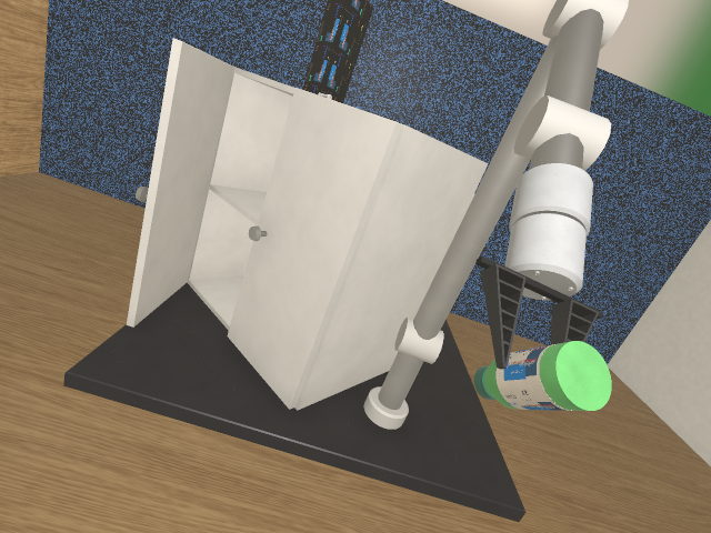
[request] how far away is pixel column 247, row 215 from the camera in this shot
Roughly is fine.
[reply] 0.74 m
[request] Identify the one closer to the camera: the bottle at pixel column 549, row 379 or the box at pixel column 338, row 47.
[reply] The bottle
[request] Estimate how far from the lens pixel column 74, row 301 is. Roughly is fine.
[reply] 2.05 m
[request] How far is pixel column 340, row 73 located from the box at pixel column 338, row 47? Roughly is fine.
[reply] 0.05 m
[request] Distance of pixel column 184, row 83 from the lens? Roughly is fine.
[reply] 0.59 m
